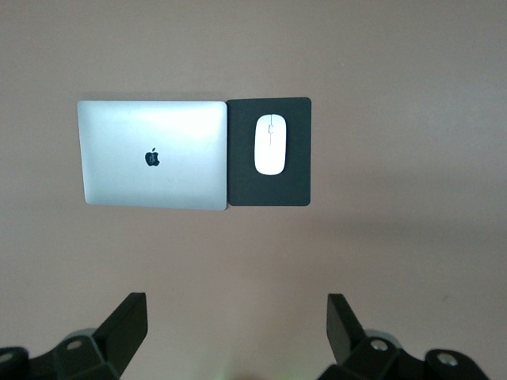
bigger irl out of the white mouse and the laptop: the laptop
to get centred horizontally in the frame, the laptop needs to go right.
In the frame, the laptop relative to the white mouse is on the left.
